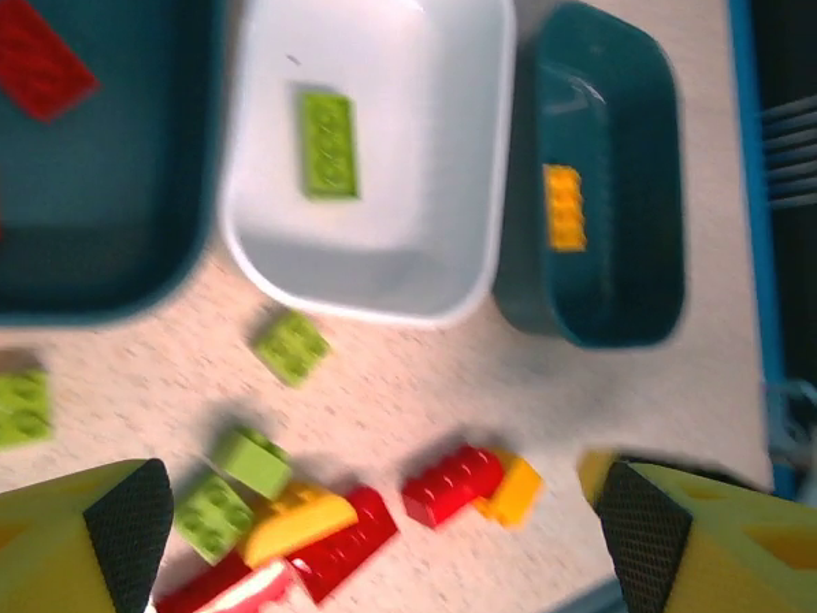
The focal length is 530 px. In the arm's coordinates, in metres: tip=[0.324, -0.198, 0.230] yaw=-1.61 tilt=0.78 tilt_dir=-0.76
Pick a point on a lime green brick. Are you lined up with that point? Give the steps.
Lime green brick: at (329, 141)
Spot straight below the gripper: (160, 388)
Gap right in the image ≈ 0.089 m
Gap up in the image ≈ 0.146 m
Image right, in the arm's axes = (cos(yaw), sin(yaw)) = (cos(-1.61), sin(-1.61)) = (-0.039, -0.999)
Image up, in the arm's axes = (-sin(yaw), cos(yaw)) = (0.999, -0.039)
Move = gap right · image right + gap up · image up = 0.089 · (-0.039, -0.999) + 0.146 · (0.999, -0.039) = (0.142, -0.095) m
Goal = tip + move = (0.324, -0.198) + (0.142, -0.095) = (0.466, -0.293) m
Length of the move = √(0.142² + (-0.095)²) = 0.171 m
Lined up (within 0.02 m)? 0.171 ≥ 0.02, so no
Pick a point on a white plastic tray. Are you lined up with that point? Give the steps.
White plastic tray: at (486, 48)
Spot straight below the gripper: (160, 388)
Gap right in the image ≈ 0.181 m
Gap up in the image ≈ 0.213 m
Image right, in the arm's axes = (cos(yaw), sin(yaw)) = (cos(-1.61), sin(-1.61)) = (-0.039, -0.999)
Image up, in the arm's axes = (-sin(yaw), cos(yaw)) = (0.999, -0.039)
Move = gap right · image right + gap up · image up = 0.181 · (-0.039, -0.999) + 0.213 · (0.999, -0.039) = (0.206, -0.189) m
Goal = tip + move = (0.324, -0.198) + (0.206, -0.189) = (0.530, -0.387) m
Length of the move = √(0.206² + (-0.189)²) = 0.280 m
Lined up (within 0.02 m)? 0.280 ≥ 0.02, so no
